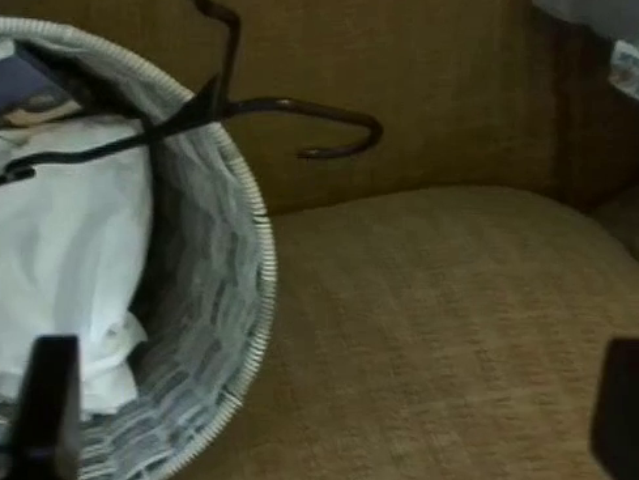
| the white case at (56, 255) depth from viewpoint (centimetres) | 58.0 |
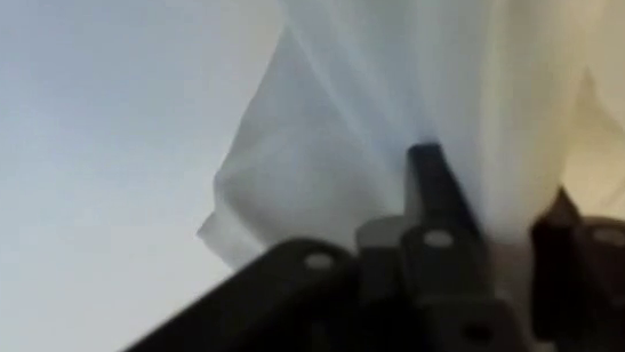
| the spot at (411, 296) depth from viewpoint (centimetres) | 11.3 |
